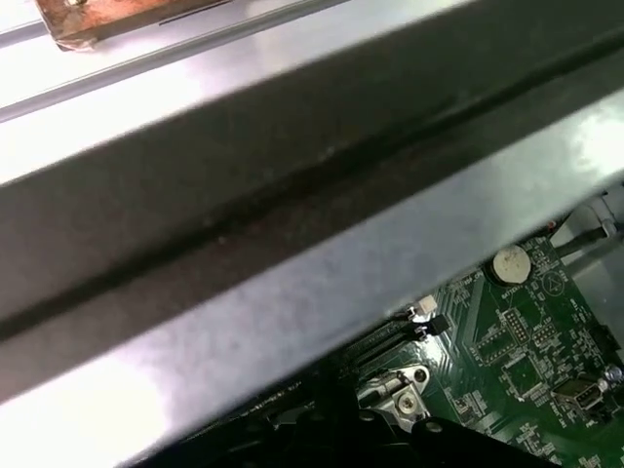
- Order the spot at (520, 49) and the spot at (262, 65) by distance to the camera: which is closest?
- the spot at (520, 49)
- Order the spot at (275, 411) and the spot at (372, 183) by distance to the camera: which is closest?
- the spot at (372, 183)
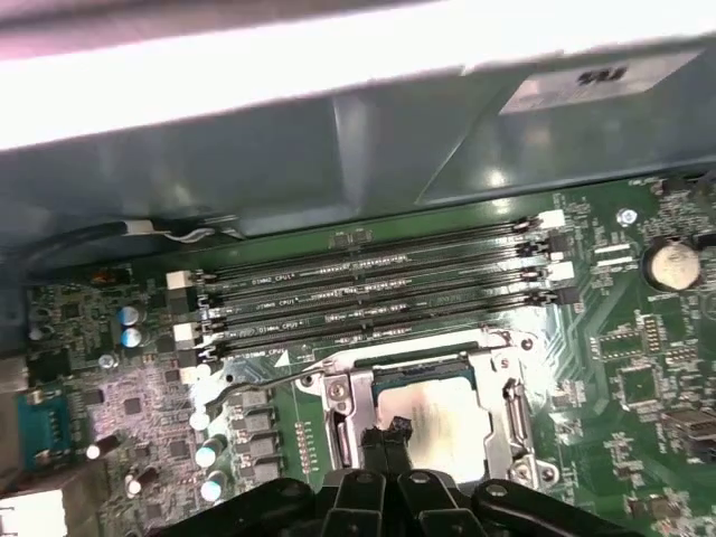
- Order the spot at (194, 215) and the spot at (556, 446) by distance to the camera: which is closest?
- the spot at (194, 215)
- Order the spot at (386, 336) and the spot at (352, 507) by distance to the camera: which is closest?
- the spot at (352, 507)
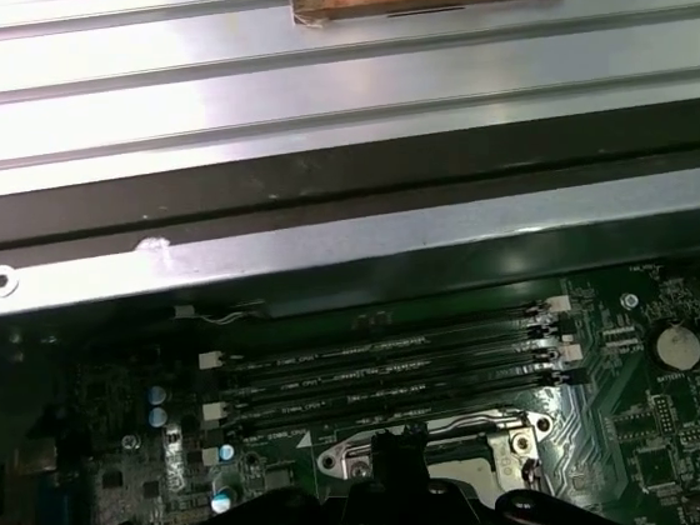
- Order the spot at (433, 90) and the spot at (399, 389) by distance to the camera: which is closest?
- the spot at (399, 389)
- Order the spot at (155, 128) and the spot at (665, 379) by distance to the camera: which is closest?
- the spot at (665, 379)
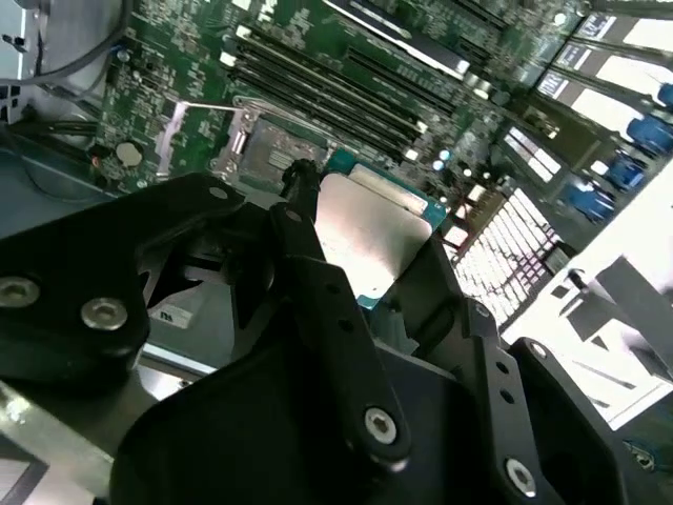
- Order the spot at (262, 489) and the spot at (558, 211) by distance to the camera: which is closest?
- the spot at (262, 489)
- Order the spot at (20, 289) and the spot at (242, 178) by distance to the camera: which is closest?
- the spot at (20, 289)
